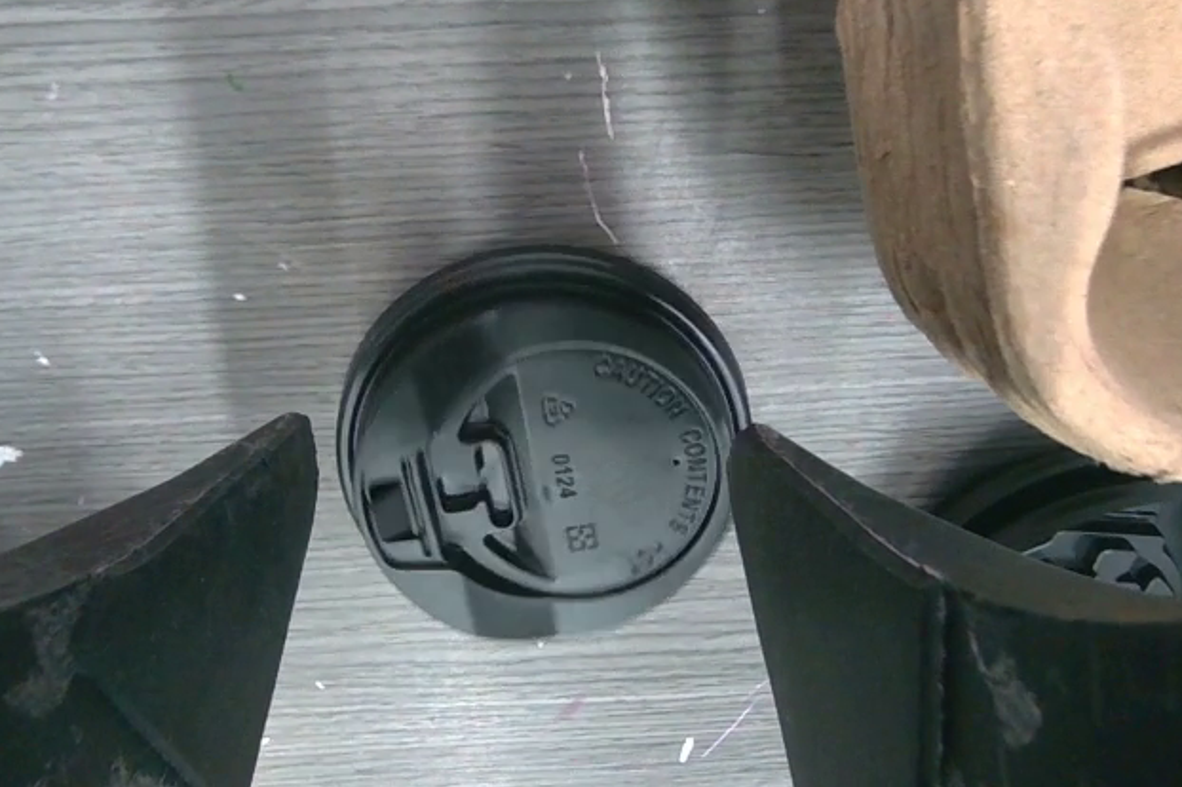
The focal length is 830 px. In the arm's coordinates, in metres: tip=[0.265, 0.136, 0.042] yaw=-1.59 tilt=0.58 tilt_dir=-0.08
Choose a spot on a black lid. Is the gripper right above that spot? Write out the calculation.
Black lid: at (544, 409)
Spot straight below the gripper: (520, 442)
Offset right in the image: about 0.005 m
Offset up in the image: about 0.008 m
Image right, in the arm's axes = (cos(yaw), sin(yaw)) = (cos(-1.59), sin(-1.59)) = (-0.019, -1.000)
Image up, in the arm's axes = (-sin(yaw), cos(yaw)) = (1.000, -0.019)
Move = offset right * image right + offset up * image up = 0.005 * (-0.019, -1.000) + 0.008 * (1.000, -0.019) = (0.008, -0.005) m
Target = tip + move = (0.265, 0.136) + (0.008, -0.005) = (0.273, 0.131) m
Length of the move = sqrt(0.008^2 + (-0.005)^2) = 0.009 m
Lined up (within 0.02 m)? 0.009 < 0.02, so yes
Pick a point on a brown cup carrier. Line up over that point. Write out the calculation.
Brown cup carrier: at (1099, 23)
Spot straight below the gripper: (520, 442)
Offset right in the image: about 0.063 m
Offset up in the image: about 0.068 m
Image right, in the arm's axes = (cos(yaw), sin(yaw)) = (cos(-1.59), sin(-1.59)) = (-0.019, -1.000)
Image up, in the arm's axes = (-sin(yaw), cos(yaw)) = (1.000, -0.019)
Move = offset right * image right + offset up * image up = 0.063 * (-0.019, -1.000) + 0.068 * (1.000, -0.019) = (0.067, -0.064) m
Target = tip + move = (0.265, 0.136) + (0.067, -0.064) = (0.332, 0.072) m
Length of the move = sqrt(0.067^2 + (-0.064)^2) = 0.093 m
Lined up before the move (within 0.02 m)? 0.093 >= 0.02, so no
